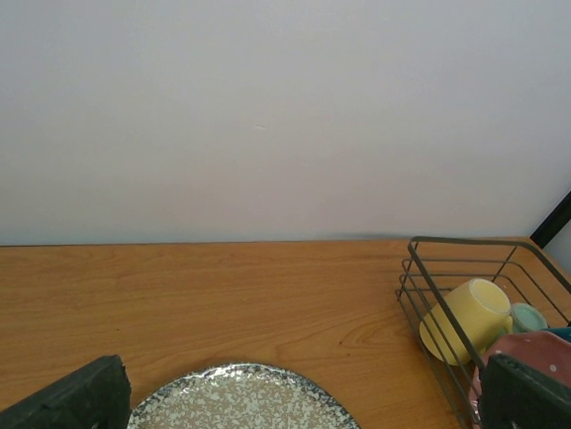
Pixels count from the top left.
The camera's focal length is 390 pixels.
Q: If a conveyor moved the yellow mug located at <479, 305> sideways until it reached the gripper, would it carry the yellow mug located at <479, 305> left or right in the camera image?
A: left
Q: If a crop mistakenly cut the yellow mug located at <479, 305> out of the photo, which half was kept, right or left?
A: left
